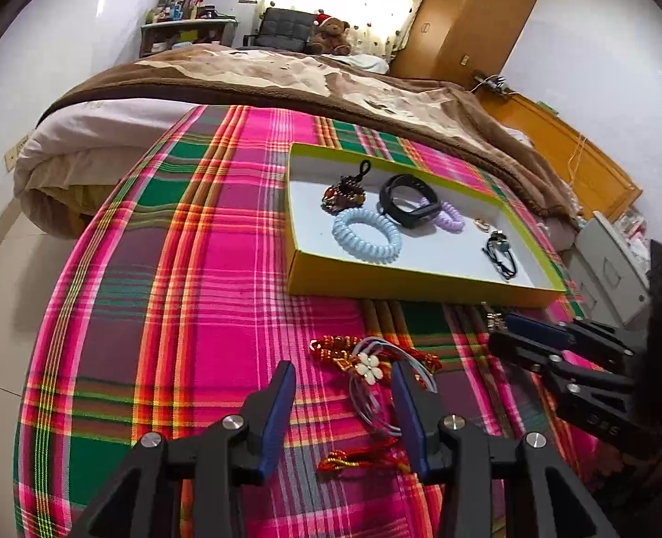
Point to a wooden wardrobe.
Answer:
[467, 27]

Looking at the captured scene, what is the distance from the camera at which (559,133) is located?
42.70 inches

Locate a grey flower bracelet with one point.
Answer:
[370, 369]

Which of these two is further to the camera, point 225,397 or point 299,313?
point 299,313

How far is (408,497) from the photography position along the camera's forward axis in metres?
0.10

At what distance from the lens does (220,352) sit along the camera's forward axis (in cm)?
13.1

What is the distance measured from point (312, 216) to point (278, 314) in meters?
0.10

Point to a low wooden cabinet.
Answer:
(573, 161)

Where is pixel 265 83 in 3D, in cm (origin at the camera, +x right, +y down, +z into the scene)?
(-19.2, -53.8, 67.9)

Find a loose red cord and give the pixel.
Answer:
(360, 460)

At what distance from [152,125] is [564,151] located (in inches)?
69.41

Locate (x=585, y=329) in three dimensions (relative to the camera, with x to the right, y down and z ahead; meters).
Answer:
(0.191, 0.040, 0.146)

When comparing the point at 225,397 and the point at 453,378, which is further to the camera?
the point at 453,378

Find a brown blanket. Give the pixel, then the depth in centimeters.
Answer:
(300, 83), 79.0 centimeters

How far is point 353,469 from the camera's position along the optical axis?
10.8 centimetres

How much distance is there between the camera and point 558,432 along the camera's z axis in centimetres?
14.4

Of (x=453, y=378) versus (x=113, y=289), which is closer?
(x=113, y=289)

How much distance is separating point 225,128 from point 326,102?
298 mm

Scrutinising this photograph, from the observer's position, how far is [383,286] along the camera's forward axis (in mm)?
171

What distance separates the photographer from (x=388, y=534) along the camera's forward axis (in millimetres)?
86

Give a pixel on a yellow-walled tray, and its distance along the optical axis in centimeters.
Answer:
[407, 286], 17.3 centimeters

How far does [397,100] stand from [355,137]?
0.94 m

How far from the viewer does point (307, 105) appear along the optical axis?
50.0 centimetres
